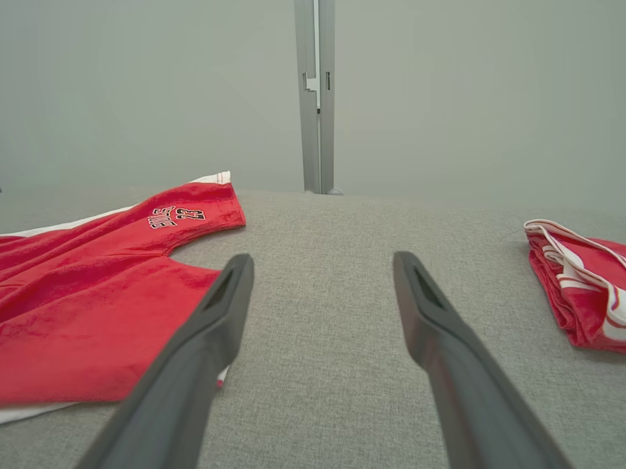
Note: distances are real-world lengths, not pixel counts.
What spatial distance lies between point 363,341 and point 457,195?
641 millimetres

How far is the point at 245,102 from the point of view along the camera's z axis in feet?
2.573

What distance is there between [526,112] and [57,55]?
3.459 ft

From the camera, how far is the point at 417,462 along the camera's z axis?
7.57 inches

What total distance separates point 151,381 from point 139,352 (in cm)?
20.3

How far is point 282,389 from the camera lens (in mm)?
229

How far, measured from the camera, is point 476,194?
2.589 ft

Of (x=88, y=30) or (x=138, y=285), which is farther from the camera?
(x=88, y=30)

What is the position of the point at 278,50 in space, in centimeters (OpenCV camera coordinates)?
(-7.2, -37.7, 71.4)

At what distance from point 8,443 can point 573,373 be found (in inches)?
14.55

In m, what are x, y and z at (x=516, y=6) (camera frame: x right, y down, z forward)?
(0.358, -0.403, 0.606)

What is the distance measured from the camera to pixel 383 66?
70.0 cm

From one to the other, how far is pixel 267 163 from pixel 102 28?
0.466 meters

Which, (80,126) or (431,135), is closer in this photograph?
(431,135)

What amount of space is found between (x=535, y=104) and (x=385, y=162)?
311 millimetres

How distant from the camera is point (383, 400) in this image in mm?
222

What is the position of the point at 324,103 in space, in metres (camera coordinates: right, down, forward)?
(0.023, -0.285, 0.760)

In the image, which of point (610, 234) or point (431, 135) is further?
point (431, 135)

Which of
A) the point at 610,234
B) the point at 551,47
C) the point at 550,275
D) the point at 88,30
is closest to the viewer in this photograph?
the point at 550,275

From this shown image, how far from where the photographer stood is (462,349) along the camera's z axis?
2.90 inches

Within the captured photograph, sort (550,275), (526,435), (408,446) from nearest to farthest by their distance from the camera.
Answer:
(526,435) < (408,446) < (550,275)

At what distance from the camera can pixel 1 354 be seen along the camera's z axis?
248 mm

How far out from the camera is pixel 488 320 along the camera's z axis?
0.275m
